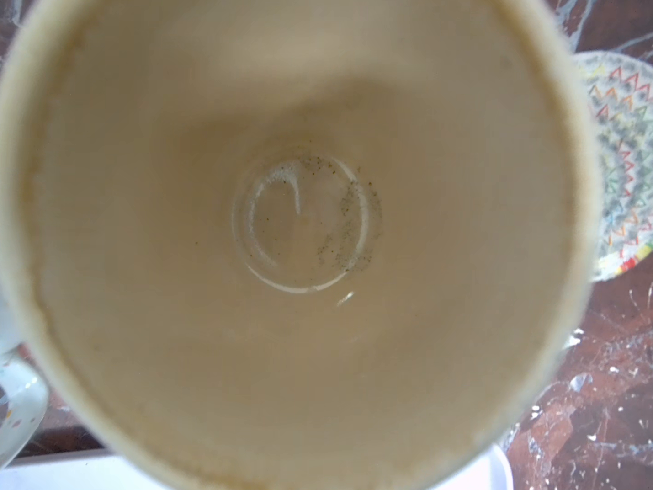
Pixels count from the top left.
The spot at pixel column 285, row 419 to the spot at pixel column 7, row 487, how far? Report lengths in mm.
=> roughly 235mm
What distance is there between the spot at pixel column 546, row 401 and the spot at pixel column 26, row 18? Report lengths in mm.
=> roughly 343mm
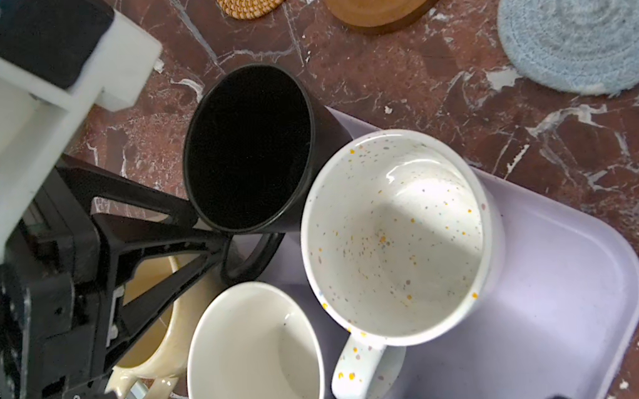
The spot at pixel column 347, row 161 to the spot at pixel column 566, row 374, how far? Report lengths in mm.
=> roughly 161mm
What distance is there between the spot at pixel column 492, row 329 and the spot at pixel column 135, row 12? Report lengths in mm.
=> roughly 454mm
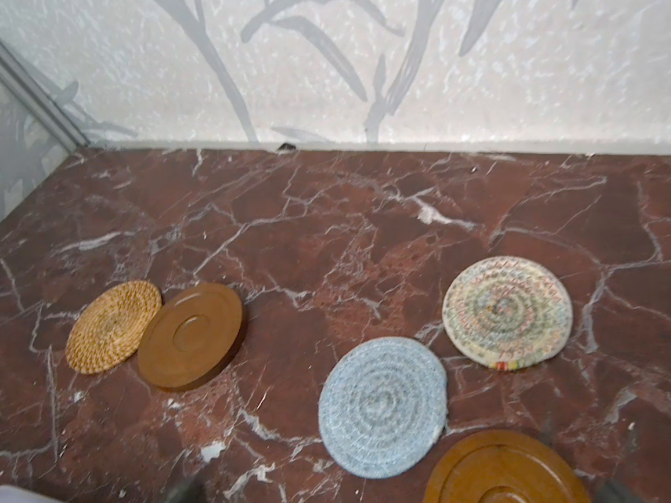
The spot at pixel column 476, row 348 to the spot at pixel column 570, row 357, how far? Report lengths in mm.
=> roughly 73mm
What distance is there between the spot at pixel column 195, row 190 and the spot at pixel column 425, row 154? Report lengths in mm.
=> roughly 324mm
